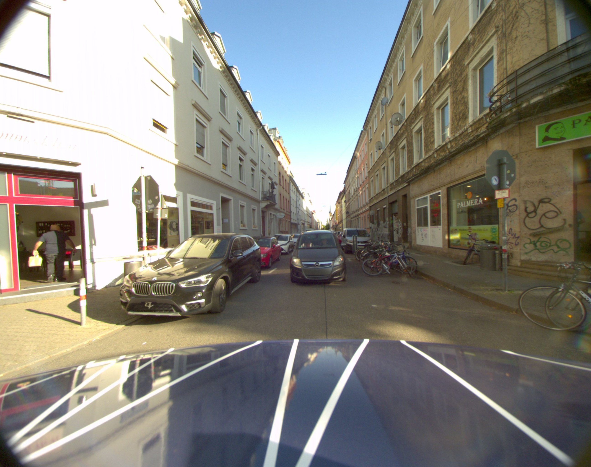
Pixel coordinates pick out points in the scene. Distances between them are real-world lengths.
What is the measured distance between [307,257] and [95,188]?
247 inches

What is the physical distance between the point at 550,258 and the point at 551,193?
171 cm

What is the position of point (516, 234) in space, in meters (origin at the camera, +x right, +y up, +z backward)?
(6.43, 0.04, -6.06)

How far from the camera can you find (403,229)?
15.4m

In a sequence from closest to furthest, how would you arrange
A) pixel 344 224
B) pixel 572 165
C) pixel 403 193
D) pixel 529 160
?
1. pixel 572 165
2. pixel 529 160
3. pixel 403 193
4. pixel 344 224

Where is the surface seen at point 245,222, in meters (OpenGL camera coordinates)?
(-4.03, 1.05, -16.50)

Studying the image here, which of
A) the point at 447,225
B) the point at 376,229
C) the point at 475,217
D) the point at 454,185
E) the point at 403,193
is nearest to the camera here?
the point at 454,185

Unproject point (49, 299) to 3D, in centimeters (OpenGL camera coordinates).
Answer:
(-602, -155, -505)

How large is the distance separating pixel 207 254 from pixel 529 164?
9356 mm

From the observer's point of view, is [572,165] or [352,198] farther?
[352,198]

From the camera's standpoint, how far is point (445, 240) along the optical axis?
967 cm

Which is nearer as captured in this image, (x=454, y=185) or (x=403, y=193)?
(x=454, y=185)

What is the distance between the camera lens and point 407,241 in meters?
15.2

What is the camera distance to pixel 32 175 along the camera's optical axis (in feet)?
17.3

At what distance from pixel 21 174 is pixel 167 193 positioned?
3473mm

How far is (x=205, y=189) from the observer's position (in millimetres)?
10903

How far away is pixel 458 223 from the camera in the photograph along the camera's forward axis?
919cm

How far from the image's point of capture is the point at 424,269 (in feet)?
27.4

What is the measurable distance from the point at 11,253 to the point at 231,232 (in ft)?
31.1

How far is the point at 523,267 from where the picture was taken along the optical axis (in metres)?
5.88

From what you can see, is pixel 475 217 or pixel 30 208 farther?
pixel 475 217

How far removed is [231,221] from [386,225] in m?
14.4

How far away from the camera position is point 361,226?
33302mm
